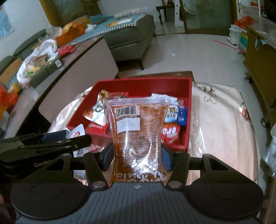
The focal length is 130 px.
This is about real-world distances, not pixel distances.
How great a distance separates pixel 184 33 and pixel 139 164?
1853mm

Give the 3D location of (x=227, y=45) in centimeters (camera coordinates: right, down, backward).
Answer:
(95.4, -75.1, -96.9)

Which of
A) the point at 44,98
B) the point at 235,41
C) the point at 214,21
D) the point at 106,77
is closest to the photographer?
the point at 44,98

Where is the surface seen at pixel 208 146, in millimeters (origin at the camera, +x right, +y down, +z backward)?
(147, 63, -235)

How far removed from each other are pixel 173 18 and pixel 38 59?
2.611 m

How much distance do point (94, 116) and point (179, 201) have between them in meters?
0.273

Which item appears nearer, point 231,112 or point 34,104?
point 231,112

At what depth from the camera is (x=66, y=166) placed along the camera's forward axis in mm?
66

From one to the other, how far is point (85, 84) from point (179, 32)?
157.3 centimetres

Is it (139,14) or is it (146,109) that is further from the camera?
(139,14)

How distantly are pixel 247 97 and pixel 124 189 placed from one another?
850 mm

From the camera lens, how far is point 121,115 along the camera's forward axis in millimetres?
152

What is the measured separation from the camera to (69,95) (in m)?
0.490

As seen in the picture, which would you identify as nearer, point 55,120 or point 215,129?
point 215,129

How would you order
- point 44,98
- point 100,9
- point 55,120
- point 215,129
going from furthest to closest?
point 100,9, point 55,120, point 44,98, point 215,129

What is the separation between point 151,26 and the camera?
1114 mm

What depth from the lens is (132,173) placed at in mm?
121

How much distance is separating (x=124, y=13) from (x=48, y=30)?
0.715 m

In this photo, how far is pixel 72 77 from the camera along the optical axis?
0.497 meters

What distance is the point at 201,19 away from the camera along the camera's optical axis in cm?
116.4

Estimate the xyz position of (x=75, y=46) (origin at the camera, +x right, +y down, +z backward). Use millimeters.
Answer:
(-382, -425, -630)

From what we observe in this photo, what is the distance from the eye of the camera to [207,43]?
1.066 metres

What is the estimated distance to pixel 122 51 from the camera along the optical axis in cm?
84.1
